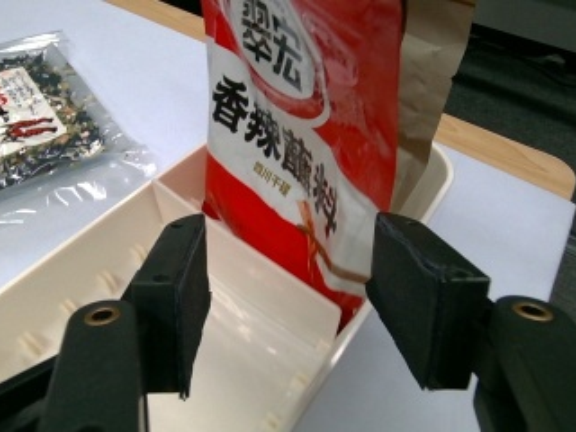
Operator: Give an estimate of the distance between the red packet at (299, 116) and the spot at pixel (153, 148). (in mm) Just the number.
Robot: 198
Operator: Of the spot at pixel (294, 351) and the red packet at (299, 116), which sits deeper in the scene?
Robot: spot at pixel (294, 351)
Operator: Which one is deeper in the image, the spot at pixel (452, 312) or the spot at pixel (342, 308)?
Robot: spot at pixel (342, 308)
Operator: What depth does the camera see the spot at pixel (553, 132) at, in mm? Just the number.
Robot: 1497
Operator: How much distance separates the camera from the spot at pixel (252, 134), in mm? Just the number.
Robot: 202
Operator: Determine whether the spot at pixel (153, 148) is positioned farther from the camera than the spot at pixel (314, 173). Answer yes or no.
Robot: yes
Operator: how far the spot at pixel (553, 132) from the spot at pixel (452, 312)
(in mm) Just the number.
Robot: 1733
